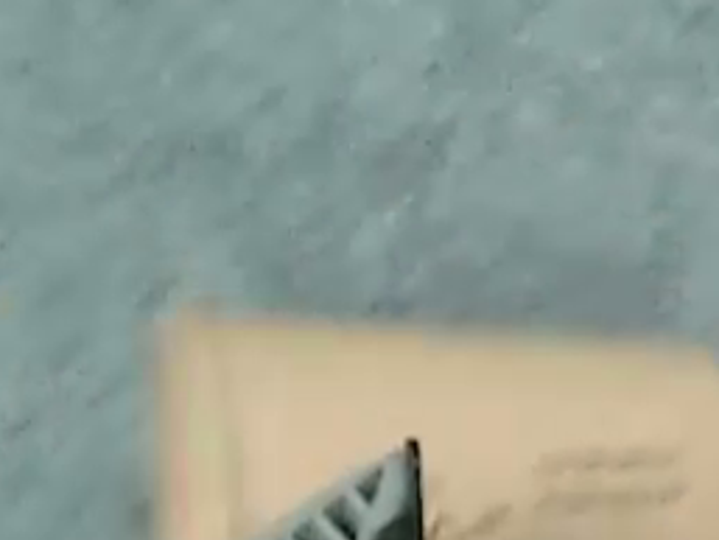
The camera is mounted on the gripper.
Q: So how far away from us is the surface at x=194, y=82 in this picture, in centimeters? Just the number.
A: 25.1
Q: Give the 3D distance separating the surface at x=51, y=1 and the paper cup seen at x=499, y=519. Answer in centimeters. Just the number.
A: 14.1
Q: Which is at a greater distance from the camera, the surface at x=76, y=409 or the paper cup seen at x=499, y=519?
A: surface at x=76, y=409
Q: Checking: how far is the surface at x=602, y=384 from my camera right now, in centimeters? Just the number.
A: 18.7
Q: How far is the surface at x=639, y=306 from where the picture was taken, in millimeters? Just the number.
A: 240
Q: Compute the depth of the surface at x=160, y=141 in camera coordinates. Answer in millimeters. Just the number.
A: 247
